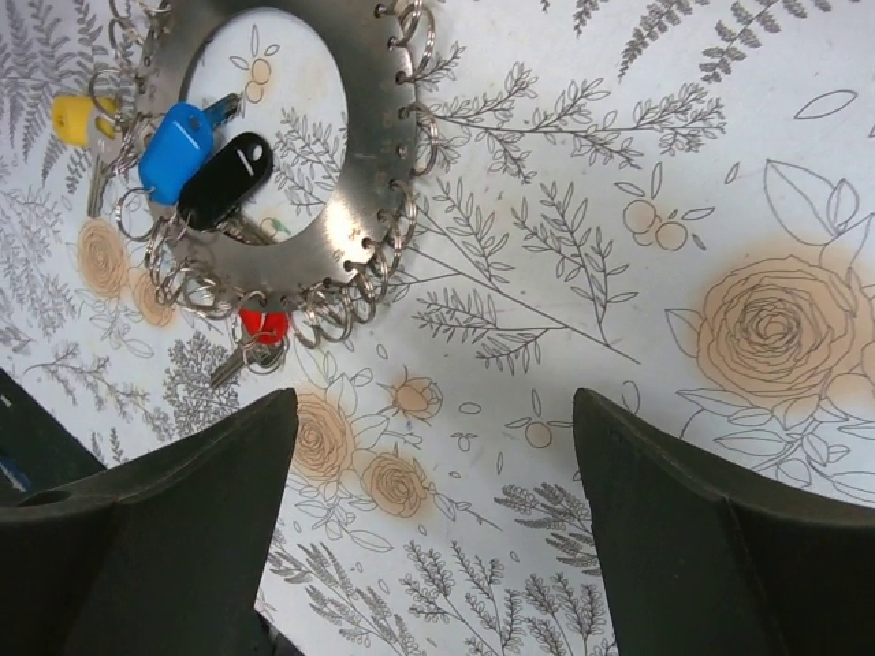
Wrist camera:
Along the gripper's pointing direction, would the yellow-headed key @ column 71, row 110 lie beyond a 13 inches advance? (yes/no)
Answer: No
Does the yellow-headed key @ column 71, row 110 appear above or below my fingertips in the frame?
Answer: Above
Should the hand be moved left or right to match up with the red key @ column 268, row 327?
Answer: left
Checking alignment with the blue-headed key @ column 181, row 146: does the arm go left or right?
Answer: left
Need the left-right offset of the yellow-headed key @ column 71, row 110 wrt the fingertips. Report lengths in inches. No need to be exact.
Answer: 7 left
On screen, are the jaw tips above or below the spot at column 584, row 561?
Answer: Above
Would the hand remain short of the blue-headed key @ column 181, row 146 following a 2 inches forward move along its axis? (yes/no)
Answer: Yes
